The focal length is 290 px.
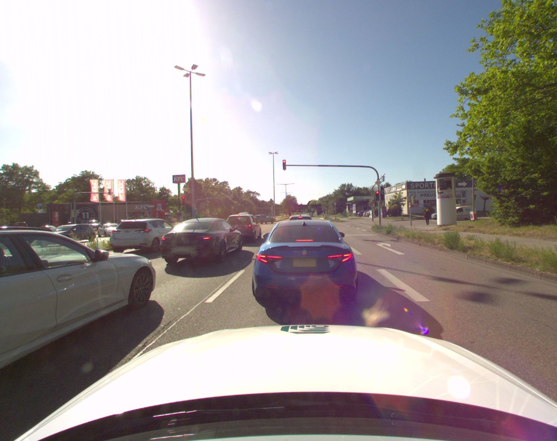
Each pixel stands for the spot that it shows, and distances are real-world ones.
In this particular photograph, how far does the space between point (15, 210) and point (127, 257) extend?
9619cm

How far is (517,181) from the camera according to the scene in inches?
521

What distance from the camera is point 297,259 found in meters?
4.60

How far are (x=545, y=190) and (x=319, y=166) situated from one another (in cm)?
1521

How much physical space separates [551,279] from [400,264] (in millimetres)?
3461

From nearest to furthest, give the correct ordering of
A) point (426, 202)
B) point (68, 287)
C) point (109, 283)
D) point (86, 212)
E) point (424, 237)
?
1. point (68, 287)
2. point (109, 283)
3. point (424, 237)
4. point (426, 202)
5. point (86, 212)

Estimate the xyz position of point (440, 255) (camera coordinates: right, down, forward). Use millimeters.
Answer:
(5927, 1238, 10269)

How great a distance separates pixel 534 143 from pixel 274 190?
50.8 metres

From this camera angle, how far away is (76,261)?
401 centimetres

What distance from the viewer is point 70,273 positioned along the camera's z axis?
3.74 m

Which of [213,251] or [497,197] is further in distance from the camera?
[497,197]

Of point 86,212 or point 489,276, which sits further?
point 86,212

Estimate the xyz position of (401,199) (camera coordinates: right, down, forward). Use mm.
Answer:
(22643, -3902, 52027)

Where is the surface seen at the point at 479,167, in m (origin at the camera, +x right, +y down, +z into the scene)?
(12.09, -3.16, 16.63)

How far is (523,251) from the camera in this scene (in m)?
8.37

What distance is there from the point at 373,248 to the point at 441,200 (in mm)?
12481

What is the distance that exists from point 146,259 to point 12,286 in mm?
2417

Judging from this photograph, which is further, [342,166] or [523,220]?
[342,166]

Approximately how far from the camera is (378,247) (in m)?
12.9

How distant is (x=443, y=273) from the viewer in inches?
279

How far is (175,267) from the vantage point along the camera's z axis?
9.16 metres

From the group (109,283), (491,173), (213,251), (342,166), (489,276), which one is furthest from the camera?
(342,166)

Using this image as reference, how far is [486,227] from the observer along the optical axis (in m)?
16.0
